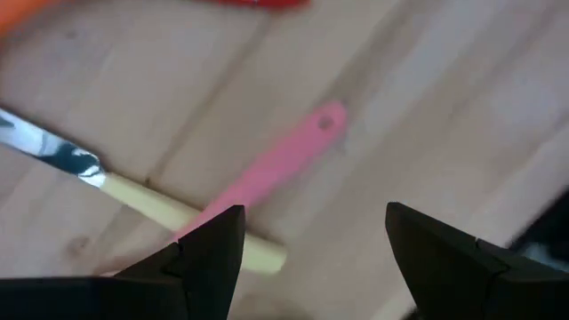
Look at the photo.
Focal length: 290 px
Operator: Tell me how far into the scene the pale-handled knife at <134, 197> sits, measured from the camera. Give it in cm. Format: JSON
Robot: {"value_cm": 15.8}
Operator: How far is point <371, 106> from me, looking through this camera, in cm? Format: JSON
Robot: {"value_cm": 16.9}
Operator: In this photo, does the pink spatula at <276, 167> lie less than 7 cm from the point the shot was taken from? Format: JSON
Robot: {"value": false}
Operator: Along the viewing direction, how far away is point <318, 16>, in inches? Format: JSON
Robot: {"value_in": 5.9}
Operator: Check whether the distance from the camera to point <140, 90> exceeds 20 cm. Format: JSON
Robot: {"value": false}
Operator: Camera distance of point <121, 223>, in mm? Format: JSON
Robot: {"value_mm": 167}
